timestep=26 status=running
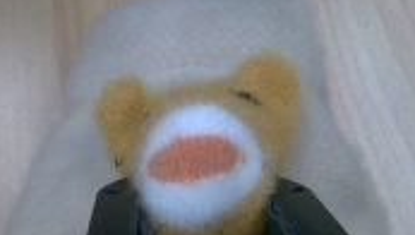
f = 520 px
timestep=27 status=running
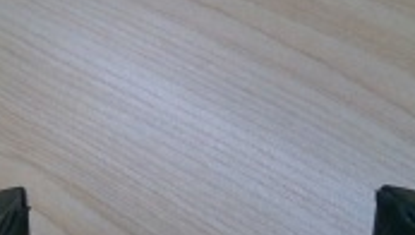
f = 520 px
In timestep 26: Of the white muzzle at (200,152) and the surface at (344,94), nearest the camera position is the white muzzle at (200,152).
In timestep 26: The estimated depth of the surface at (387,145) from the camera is 19.2 cm.
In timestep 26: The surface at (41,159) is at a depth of 17.5 cm.
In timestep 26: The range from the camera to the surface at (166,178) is 7.9 cm.
